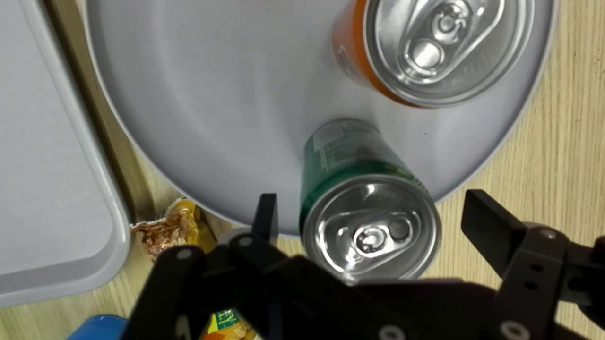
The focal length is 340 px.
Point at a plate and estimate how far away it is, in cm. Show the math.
Location: (225, 83)
Edges: (117, 117), (519, 117)
Span in pixels = 519 - 117 = 402 px
True span ≈ 24.8 cm
Depth = focal length × true span / span in pixels = 340 × 24.8 / 402 = 21.0 cm
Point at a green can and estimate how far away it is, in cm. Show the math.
Location: (370, 223)
Edges: (301, 204), (429, 195)
Span in pixels = √((429 - 301)² + (204 - 195)²) = 128 px
True span ≈ 5.0 cm
Depth = focal length × true span / span in pixels = 340 × 5.0 / 128 = 13.3 cm
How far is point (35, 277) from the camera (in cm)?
26.1
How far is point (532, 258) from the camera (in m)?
0.094
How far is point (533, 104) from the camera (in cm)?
22.3
